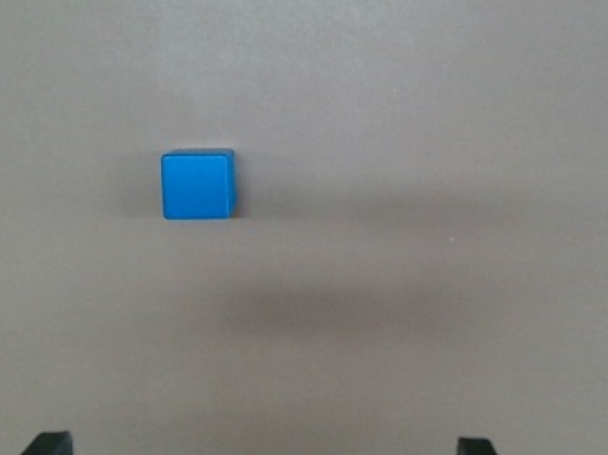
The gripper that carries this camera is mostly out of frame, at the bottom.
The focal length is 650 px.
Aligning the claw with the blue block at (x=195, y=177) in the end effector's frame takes 2.9 inches left and 1.9 inches up.
